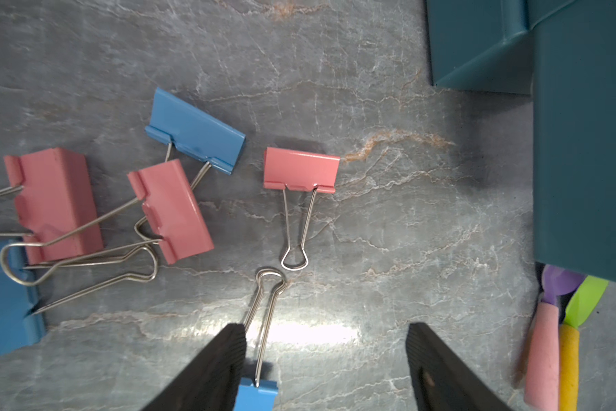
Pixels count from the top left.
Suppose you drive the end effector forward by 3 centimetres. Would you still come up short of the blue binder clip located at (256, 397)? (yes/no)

No.

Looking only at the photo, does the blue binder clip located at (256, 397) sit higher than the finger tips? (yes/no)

No.

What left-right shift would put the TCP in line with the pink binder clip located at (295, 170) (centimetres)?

1.8 centimetres to the left.

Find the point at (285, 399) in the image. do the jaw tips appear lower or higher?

Higher.

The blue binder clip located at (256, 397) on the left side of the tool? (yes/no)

Yes.

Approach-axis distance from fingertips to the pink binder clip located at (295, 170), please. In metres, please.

0.088 metres.

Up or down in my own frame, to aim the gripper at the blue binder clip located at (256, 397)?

Down.

